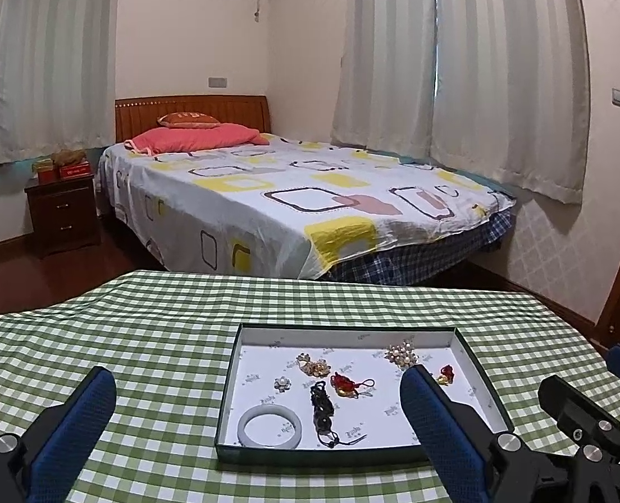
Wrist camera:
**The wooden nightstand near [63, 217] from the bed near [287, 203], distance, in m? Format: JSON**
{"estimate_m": 1.71}

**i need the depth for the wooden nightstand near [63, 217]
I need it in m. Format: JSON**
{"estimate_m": 1.78}

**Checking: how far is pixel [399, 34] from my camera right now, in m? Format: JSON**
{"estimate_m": 1.80}

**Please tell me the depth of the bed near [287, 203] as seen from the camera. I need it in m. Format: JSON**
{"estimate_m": 0.92}

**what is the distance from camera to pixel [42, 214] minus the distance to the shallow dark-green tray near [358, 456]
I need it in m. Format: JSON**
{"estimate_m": 1.38}

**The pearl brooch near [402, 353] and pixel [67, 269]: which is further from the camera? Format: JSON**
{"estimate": "pixel [67, 269]"}

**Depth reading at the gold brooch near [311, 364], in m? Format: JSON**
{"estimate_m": 0.45}

